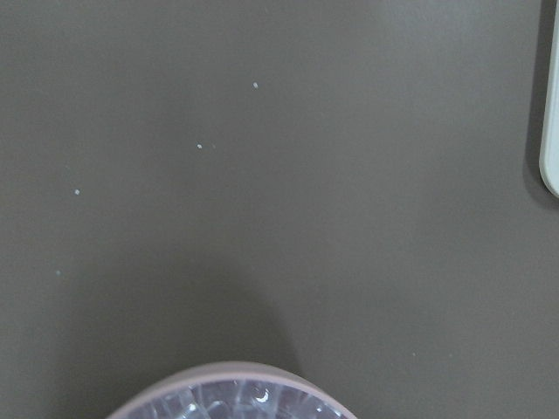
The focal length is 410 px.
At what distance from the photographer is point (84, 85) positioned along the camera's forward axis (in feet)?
0.991

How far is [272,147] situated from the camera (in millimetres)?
321

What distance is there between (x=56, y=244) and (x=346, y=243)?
0.723 feet

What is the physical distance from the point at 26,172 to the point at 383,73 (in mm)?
285

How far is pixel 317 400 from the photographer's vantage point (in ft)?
0.808

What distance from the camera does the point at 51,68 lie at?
0.299 meters

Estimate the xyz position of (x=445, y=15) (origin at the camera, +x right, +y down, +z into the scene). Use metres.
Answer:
(0.140, -0.166, 0.342)

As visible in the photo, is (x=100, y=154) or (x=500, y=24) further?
(x=500, y=24)

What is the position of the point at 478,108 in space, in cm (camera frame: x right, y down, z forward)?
(16.9, -8.8, 34.5)

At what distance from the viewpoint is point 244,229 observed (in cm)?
31.8

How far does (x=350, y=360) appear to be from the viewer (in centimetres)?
32.9

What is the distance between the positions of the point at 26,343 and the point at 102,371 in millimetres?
58

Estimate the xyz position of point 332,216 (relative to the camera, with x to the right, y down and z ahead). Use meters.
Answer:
(0.042, 0.004, 0.327)

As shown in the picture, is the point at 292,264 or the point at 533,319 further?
the point at 533,319

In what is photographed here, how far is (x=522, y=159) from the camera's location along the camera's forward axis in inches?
13.80

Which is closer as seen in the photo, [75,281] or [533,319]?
[75,281]

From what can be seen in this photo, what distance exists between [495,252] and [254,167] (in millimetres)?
218

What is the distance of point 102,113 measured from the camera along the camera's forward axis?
0.304m

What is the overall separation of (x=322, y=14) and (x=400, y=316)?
0.834 ft

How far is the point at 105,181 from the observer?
30.4cm

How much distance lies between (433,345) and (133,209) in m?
0.266
